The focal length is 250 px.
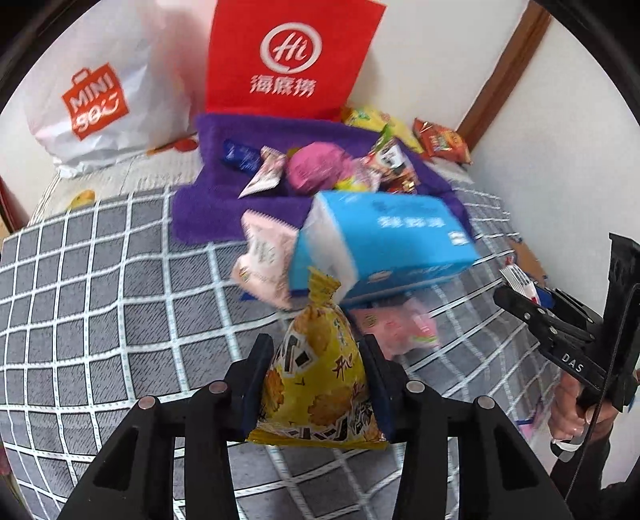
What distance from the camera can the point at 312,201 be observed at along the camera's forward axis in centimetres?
21.4

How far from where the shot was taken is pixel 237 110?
28.9 cm

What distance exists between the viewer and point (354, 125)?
37.7 centimetres

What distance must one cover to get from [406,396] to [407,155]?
419mm

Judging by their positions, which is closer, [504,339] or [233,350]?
[233,350]

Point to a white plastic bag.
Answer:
[100, 100]

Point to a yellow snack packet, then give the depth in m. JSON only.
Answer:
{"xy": [316, 376], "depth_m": 0.075}

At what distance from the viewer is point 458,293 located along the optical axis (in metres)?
0.250

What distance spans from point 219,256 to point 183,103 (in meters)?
0.265

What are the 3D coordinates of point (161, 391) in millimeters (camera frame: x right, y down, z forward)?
(-105, 77, 131)

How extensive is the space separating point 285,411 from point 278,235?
15.0 cm

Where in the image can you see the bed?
(100, 300)

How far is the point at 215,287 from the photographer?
7.22 inches

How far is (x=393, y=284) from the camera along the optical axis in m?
0.191

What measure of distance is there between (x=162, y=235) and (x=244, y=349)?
12.8 cm

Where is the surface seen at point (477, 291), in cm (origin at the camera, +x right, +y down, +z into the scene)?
(20.5, 1.8, 26.3)

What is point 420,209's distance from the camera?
21.3cm

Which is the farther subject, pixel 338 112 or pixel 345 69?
pixel 338 112

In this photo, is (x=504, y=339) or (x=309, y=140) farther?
(x=309, y=140)

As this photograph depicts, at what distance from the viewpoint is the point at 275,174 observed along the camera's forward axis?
0.739ft
